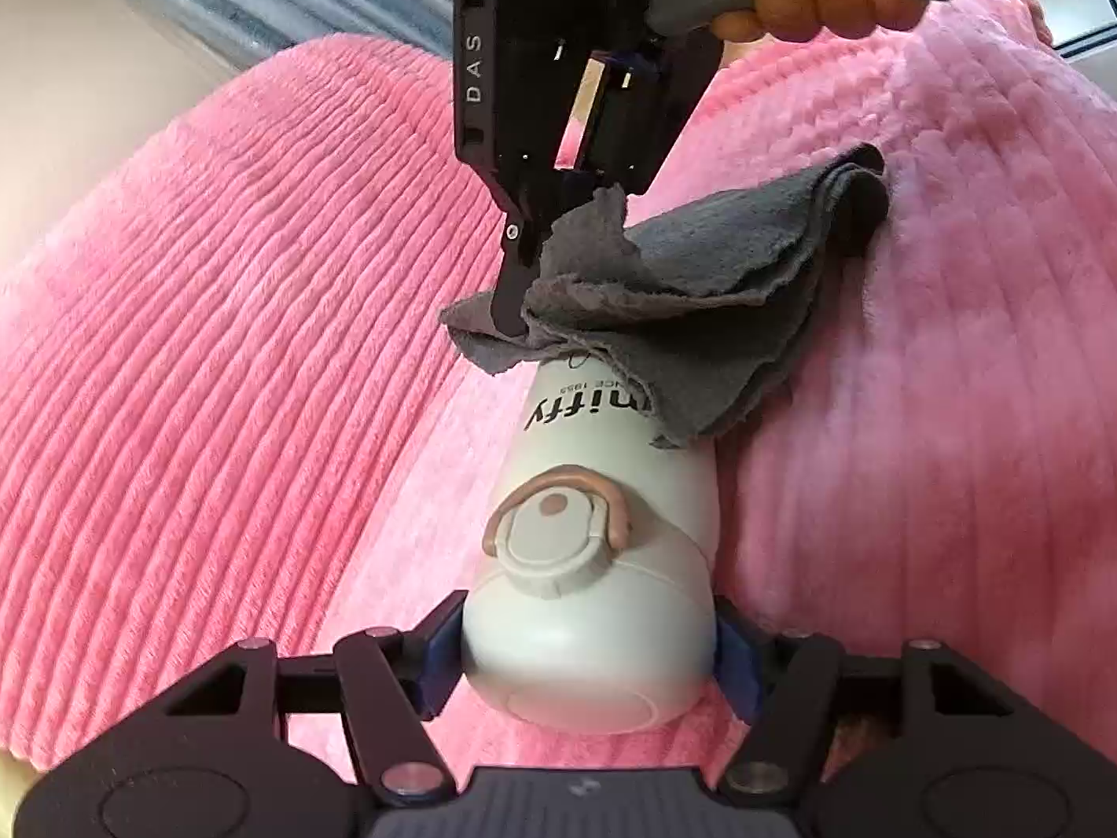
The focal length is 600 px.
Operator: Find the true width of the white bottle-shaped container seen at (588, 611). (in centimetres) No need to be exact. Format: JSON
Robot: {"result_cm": 5}
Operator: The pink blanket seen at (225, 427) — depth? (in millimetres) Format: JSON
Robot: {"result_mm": 391}
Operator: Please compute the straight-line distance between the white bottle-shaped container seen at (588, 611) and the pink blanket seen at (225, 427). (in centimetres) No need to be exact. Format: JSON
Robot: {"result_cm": 39}
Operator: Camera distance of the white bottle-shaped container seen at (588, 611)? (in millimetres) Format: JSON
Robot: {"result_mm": 119}
